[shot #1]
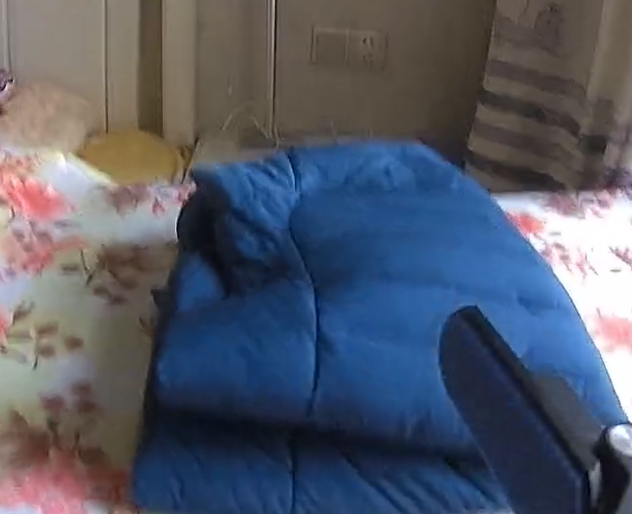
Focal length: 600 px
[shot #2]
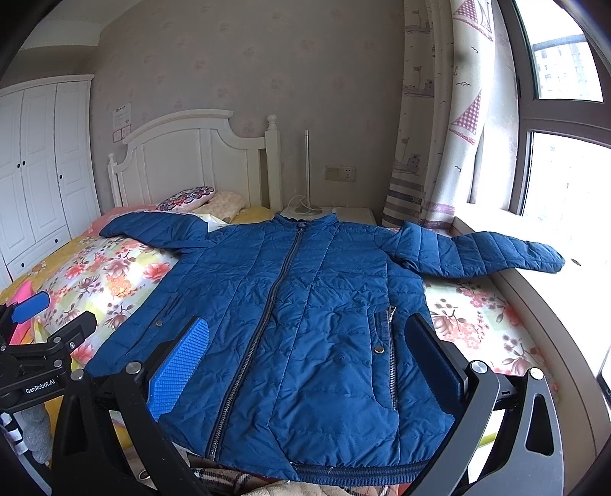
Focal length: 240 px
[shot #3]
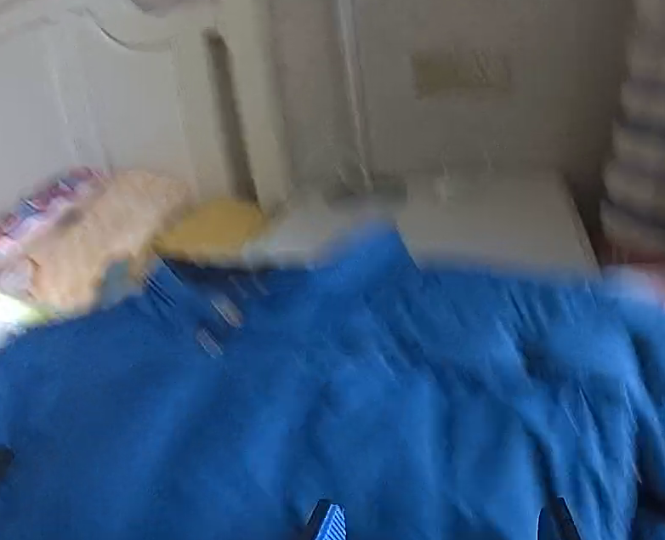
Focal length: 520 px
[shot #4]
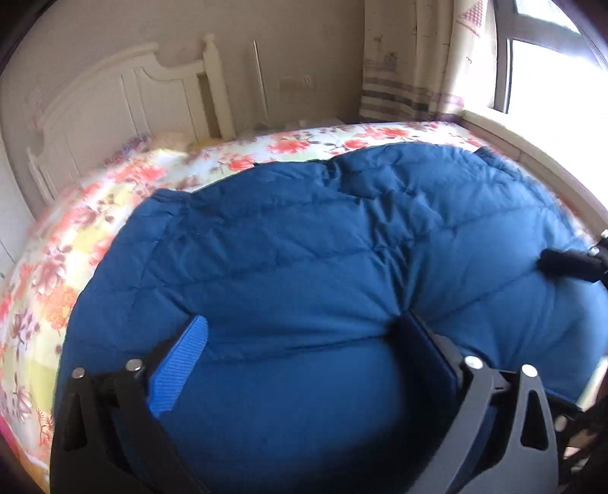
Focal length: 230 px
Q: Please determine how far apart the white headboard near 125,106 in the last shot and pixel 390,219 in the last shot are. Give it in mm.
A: 1329 mm
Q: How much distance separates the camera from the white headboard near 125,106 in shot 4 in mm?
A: 755 mm
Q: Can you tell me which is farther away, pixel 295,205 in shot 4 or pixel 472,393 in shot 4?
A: Pixel 295,205 in shot 4
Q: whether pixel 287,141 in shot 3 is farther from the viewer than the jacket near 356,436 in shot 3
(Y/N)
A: Y
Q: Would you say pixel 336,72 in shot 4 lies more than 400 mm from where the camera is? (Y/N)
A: Y
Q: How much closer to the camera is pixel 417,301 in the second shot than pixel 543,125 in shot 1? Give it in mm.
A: 700 mm
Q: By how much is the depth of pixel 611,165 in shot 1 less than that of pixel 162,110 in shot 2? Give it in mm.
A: 459 mm
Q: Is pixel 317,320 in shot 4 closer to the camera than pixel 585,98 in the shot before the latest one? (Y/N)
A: Y
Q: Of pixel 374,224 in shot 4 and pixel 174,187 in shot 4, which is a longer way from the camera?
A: Pixel 174,187 in shot 4
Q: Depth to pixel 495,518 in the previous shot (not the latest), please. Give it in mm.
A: 151 mm
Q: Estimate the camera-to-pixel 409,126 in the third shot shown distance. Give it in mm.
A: 980 mm
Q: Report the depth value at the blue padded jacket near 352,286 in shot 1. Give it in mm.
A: 292 mm
